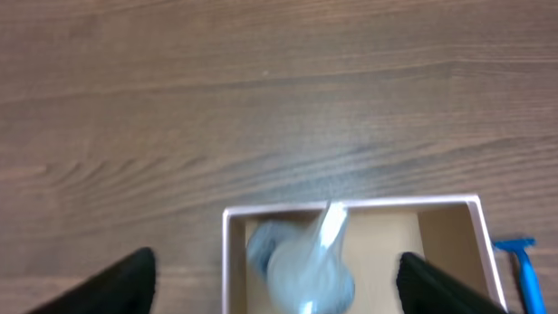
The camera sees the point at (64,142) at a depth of 34.5 cm.
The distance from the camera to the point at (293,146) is 33.3 cm.
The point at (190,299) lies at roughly 29.2 cm from the camera.
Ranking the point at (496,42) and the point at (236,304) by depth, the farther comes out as the point at (496,42).
